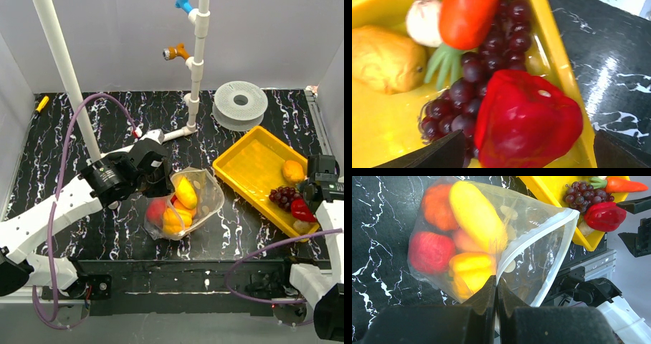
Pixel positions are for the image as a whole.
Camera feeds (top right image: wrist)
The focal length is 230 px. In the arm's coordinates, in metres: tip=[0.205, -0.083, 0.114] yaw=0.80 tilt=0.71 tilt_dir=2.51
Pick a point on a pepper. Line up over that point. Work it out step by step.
Pepper: pixel (524, 124)
Going straight down, the gripper lands at: (520, 132)
Offset right in the image ≈ 0.004 m
Offset up in the image ≈ 0.008 m
Image right, in the arm's axes = (cos(yaw), sin(yaw)) = (cos(0.80), sin(0.80)) = (0.697, 0.717)
Image up, in the arm's axes = (-sin(yaw), cos(yaw)) = (-0.717, 0.697)
Move = offset right * image right + offset up * image up = 0.004 * (0.697, 0.717) + 0.008 * (-0.717, 0.697) = (-0.003, 0.008) m
Goal = tip + move = (0.205, -0.083) + (-0.003, 0.008) = (0.202, -0.075) m
Distance to move = sqrt((-0.003)^2 + 0.008^2) = 0.009 m
Lined up before the move (within 0.02 m)? 0.009 < 0.02, so yes
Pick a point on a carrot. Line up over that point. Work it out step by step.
Carrot: pixel (467, 10)
Going straight down, the gripper lands at: (520, 132)
Offset right in the image ≈ -0.046 m
Offset up in the image ≈ 0.088 m
Image right, in the arm's axes = (cos(yaw), sin(yaw)) = (cos(0.80), sin(0.80)) = (0.697, 0.717)
Image up, in the arm's axes = (-sin(yaw), cos(yaw)) = (-0.717, 0.697)
Move = offset right * image right + offset up * image up = -0.046 * (0.697, 0.717) + 0.088 * (-0.717, 0.697) = (-0.095, 0.028) m
Goal = tip + move = (0.205, -0.083) + (-0.095, 0.028) = (0.110, -0.055) m
Distance to move = sqrt((-0.095)^2 + 0.028^2) = 0.099 m
Lined up before the move (within 0.02 m)? 0.099 >= 0.02, so no
